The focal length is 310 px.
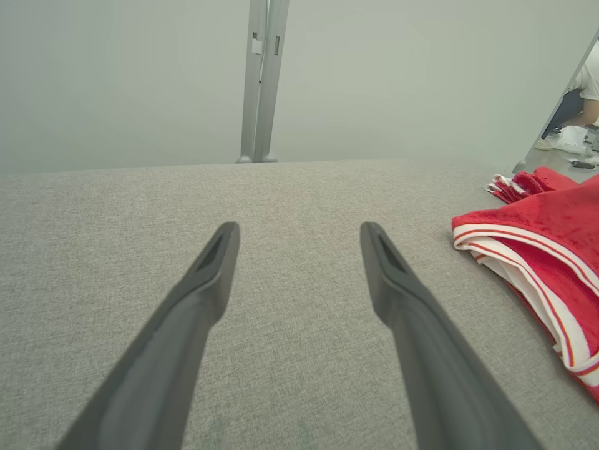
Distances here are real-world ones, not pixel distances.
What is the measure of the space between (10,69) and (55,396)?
0.567 meters

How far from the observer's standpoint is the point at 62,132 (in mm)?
531

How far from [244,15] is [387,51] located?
1.129 feet

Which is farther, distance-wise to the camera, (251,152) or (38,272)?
(251,152)

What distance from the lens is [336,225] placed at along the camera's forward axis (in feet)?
1.022

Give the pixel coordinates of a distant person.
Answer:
(588, 80)

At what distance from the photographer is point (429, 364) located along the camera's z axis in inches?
2.51

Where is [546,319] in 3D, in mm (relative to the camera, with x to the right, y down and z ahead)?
(200, 76, 248)

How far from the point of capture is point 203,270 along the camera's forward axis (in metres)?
0.081

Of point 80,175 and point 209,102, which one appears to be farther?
point 209,102

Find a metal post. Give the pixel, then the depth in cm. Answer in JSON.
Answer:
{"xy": [267, 80], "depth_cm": 63.7}

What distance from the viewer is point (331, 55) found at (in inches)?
25.76

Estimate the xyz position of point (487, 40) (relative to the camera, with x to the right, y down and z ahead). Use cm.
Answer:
(49.1, -48.0, 77.3)

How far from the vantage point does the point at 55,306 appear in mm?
188

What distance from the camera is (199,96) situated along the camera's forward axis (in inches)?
23.48

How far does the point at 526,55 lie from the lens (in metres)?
0.842

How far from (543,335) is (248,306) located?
0.239 metres

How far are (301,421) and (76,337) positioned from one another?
0.462 feet

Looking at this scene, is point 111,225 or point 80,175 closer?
point 111,225
